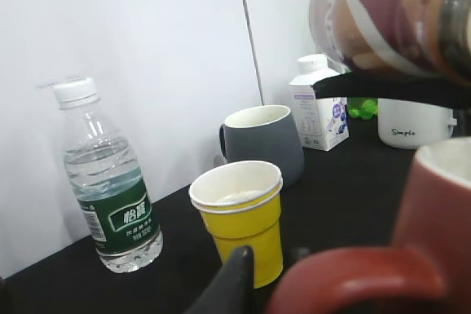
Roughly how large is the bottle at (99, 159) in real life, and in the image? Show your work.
True span ≈ 17.1 cm
Endpoints: (73, 81), (136, 269)
Apparent span = sqrt((136 - 73)^2 + (269 - 81)^2) = 198 px
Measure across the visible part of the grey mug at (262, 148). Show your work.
True span ≈ 9.0 cm
Endpoints: (225, 158), (299, 140)
Apparent span = sqrt((299 - 225)^2 + (158 - 140)^2) = 76 px
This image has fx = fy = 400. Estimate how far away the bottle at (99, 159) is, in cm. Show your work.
Distance from the camera = focal length * true span / apparent span = 400 * 17.1 / 198 = 34.5 cm
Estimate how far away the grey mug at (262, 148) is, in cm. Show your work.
Distance from the camera = focal length * true span / apparent span = 400 * 9.0 / 76 = 47.4 cm
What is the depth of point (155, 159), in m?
0.488
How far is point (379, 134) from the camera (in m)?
0.538
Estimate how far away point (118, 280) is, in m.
0.360
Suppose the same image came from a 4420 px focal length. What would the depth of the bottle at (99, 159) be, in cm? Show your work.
Distance from the camera = focal length * true span / apparent span = 4420 * 17.1 / 198 = 381.7 cm
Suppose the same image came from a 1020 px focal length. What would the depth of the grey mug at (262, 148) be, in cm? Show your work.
Distance from the camera = focal length * true span / apparent span = 1020 * 9.0 / 76 = 120.8 cm
